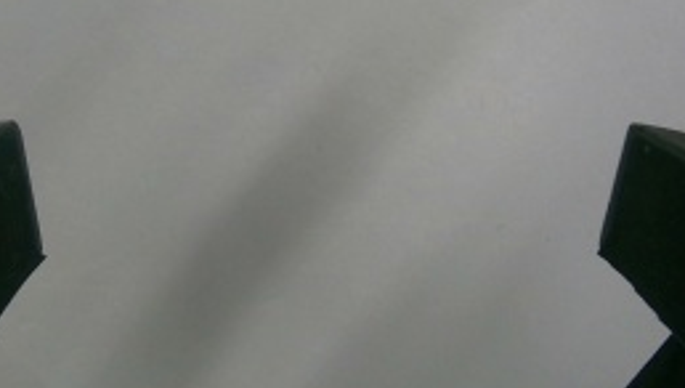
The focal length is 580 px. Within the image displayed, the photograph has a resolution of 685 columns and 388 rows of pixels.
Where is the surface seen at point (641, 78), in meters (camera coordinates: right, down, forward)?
(0.094, -0.037, 0.190)

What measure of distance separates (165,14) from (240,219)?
0.064 meters

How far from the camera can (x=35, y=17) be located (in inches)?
6.20

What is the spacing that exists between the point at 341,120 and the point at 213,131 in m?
0.039

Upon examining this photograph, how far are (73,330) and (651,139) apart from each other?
161mm

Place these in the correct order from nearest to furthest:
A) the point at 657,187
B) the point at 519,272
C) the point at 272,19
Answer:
the point at 657,187 < the point at 272,19 < the point at 519,272

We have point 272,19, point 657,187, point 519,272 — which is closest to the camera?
point 657,187

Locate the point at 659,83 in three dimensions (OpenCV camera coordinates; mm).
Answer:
(101, -35, 191)

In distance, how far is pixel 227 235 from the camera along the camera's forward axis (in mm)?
175

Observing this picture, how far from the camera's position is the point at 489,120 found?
18.4 cm

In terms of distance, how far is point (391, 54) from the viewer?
176mm

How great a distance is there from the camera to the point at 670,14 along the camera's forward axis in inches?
7.43

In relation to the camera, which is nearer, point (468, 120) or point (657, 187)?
point (657, 187)

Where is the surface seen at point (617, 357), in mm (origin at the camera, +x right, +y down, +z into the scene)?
(91, 54, 201)

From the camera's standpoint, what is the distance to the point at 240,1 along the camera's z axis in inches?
6.55

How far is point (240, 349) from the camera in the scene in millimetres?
180

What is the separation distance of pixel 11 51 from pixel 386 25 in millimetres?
110

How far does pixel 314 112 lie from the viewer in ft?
0.572

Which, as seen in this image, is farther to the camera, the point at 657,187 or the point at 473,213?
the point at 473,213

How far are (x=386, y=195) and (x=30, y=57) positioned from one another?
0.372 ft

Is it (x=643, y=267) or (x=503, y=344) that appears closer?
(x=643, y=267)

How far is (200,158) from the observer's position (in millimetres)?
171
